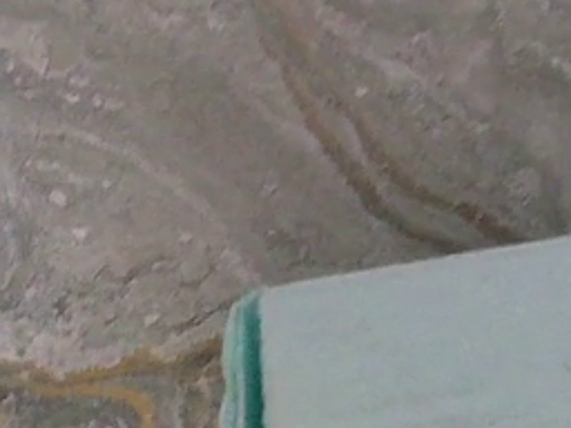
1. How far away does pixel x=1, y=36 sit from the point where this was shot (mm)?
145mm
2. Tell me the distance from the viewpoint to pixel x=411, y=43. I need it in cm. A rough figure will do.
15cm
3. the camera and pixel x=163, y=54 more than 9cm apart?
Yes
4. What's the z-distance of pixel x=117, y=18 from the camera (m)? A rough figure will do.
0.15m
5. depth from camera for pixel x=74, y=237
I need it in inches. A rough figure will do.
6in
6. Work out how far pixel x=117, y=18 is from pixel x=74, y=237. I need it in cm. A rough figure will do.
4cm
